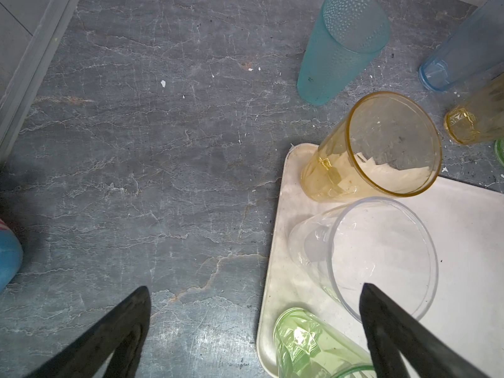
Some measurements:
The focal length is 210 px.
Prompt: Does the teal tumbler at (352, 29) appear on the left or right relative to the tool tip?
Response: right

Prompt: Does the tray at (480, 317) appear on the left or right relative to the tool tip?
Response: right

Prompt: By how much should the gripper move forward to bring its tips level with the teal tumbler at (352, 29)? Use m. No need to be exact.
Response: 0.21 m

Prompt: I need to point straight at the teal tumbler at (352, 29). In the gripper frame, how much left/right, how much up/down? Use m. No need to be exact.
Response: right: 0.10 m and up: 0.12 m

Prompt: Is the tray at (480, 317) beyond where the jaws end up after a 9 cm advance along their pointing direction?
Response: yes

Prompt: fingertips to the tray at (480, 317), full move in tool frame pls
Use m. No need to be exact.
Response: right: 0.31 m, down: 0.20 m and forward: 0.12 m

